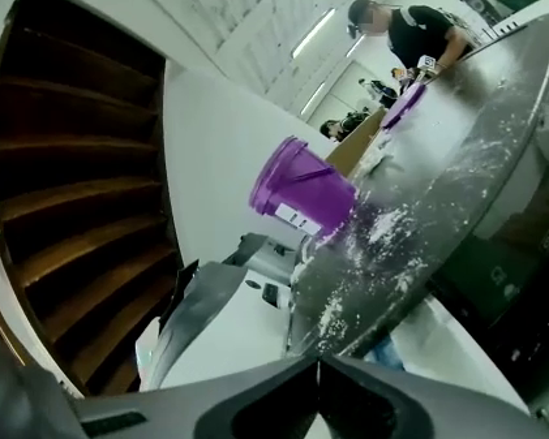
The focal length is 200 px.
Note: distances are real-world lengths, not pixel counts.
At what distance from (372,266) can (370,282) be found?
1.9 centimetres

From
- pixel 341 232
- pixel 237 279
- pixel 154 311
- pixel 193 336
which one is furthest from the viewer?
pixel 154 311

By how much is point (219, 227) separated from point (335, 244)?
1.425m

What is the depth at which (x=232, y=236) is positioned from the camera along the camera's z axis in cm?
162.6

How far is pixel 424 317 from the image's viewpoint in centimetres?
11.3

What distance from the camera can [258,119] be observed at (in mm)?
1482

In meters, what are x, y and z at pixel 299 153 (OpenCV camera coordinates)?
(0.039, -0.113, 0.330)

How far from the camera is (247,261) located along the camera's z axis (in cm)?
108.2

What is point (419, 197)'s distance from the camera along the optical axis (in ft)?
0.501

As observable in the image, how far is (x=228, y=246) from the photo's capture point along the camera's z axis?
1.644 meters

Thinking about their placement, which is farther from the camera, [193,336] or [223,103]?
[223,103]

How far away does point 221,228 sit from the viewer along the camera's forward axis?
5.322 feet

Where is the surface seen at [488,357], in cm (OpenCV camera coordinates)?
(12.1, 7.6, 5.2)

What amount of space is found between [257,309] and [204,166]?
1.359 metres

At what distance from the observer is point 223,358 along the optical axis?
357 millimetres

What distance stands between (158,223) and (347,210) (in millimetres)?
1553

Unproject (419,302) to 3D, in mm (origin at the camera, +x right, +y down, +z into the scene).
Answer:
(120, 67, 125)

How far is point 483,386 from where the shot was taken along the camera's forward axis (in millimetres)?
45

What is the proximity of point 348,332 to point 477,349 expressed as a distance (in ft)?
0.312

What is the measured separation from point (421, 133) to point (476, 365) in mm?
295

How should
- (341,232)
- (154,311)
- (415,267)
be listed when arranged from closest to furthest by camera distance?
1. (415,267)
2. (341,232)
3. (154,311)

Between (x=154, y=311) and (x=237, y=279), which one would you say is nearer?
(x=237, y=279)
